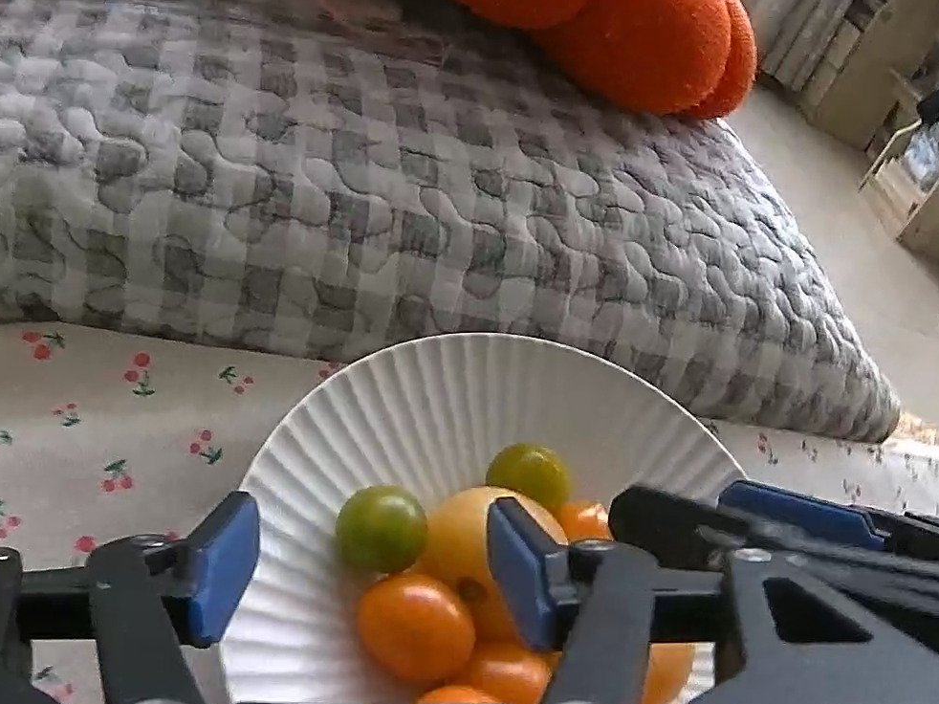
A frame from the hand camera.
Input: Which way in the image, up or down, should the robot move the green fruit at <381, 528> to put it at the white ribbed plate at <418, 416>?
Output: up
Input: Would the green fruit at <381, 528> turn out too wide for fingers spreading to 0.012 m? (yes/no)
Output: yes
